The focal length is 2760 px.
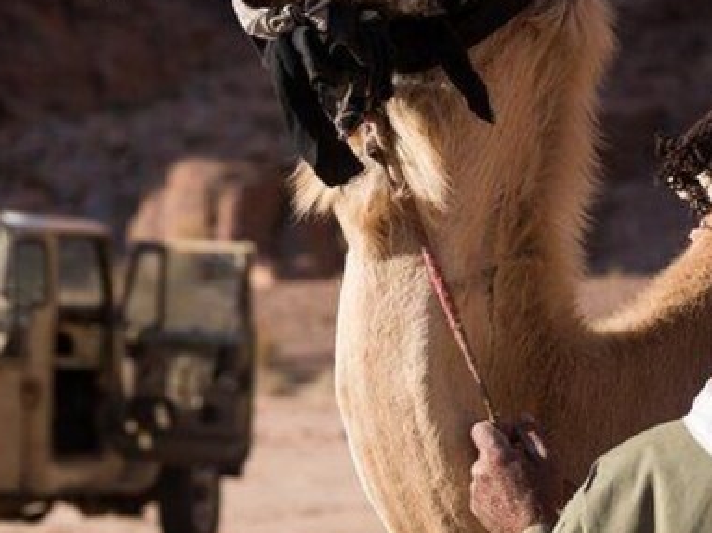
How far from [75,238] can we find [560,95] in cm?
1128

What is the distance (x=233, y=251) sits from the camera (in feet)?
53.3

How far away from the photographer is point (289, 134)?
168 inches

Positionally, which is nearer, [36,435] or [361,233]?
[361,233]

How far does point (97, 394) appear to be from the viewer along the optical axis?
15.2 m

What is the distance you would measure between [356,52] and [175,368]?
11.8 metres

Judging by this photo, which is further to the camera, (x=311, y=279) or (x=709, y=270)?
(x=311, y=279)

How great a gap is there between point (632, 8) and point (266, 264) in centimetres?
2364

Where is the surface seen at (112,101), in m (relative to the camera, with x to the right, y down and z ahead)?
(-5.69, -3.87, 64.45)

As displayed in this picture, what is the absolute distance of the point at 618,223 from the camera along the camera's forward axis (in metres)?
49.7

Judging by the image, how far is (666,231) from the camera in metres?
48.2

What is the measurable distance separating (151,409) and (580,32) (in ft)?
36.9

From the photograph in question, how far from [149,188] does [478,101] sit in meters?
52.7

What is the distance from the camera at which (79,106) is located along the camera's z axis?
6412cm

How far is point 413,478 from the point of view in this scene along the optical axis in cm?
392

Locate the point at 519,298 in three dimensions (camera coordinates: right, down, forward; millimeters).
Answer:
(241, 46, 4083)

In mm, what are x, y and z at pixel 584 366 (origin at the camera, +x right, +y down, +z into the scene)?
(333, 146, 4040)

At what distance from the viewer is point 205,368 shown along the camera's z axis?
1591 centimetres

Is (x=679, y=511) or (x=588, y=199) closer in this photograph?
(x=679, y=511)

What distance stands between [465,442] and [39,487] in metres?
10.6

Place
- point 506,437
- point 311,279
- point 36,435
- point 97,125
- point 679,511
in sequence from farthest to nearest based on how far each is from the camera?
point 97,125
point 311,279
point 36,435
point 506,437
point 679,511

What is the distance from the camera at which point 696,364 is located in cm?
406

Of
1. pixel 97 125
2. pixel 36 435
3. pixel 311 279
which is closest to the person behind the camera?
pixel 36 435
